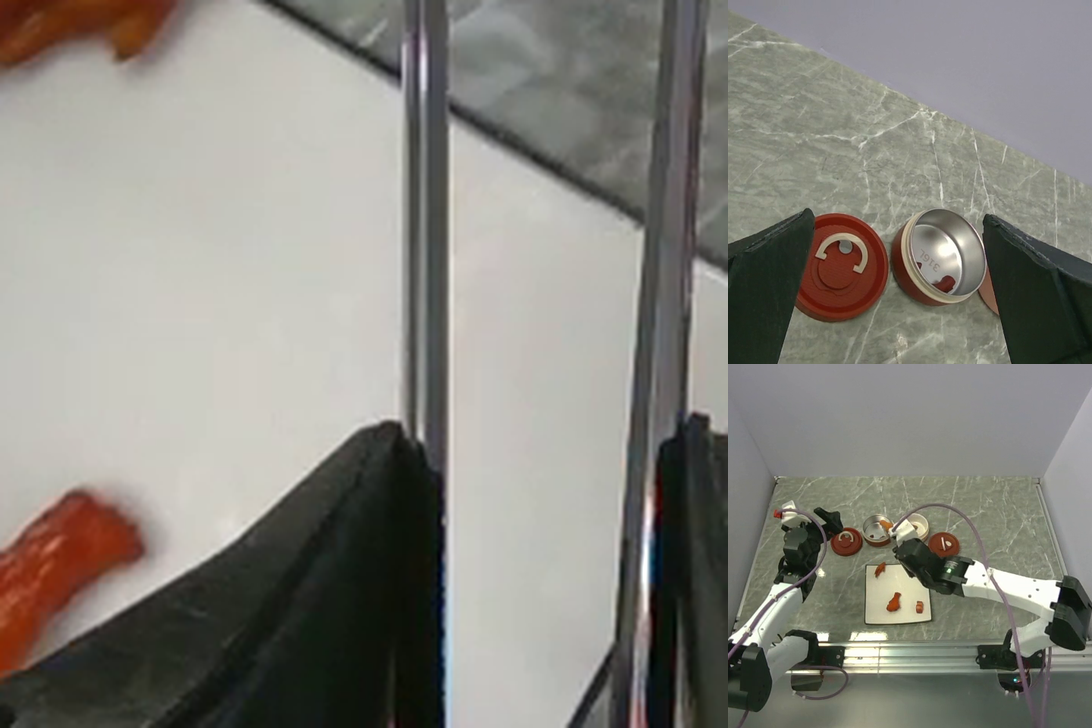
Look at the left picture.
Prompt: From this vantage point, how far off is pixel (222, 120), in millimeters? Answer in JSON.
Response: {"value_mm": 309}

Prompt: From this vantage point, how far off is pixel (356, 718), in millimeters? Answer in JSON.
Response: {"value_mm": 95}

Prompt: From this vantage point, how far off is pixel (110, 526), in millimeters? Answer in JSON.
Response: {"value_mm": 298}

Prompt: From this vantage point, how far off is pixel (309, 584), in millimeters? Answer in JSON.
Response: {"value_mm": 102}

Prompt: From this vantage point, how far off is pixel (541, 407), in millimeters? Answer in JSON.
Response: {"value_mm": 308}

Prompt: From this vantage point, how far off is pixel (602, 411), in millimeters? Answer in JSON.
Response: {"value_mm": 307}

